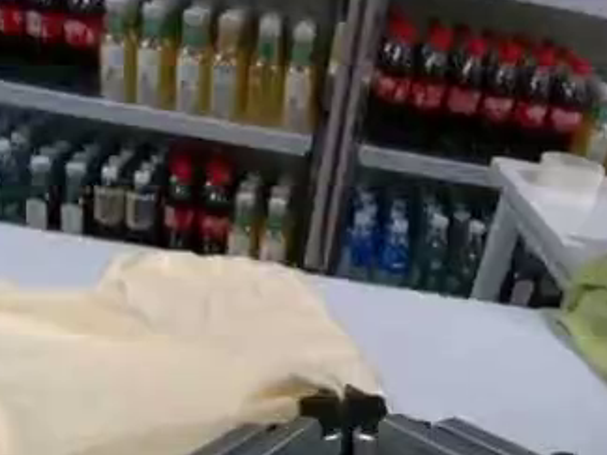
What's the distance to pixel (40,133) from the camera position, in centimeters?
145.0 cm.
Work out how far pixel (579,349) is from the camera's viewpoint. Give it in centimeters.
50.5 cm.
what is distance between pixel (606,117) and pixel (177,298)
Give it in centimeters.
106.6 cm.
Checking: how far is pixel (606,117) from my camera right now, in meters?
1.231 m.
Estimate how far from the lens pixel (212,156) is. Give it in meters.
1.420 m.
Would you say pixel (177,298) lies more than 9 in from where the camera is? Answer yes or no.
Yes.
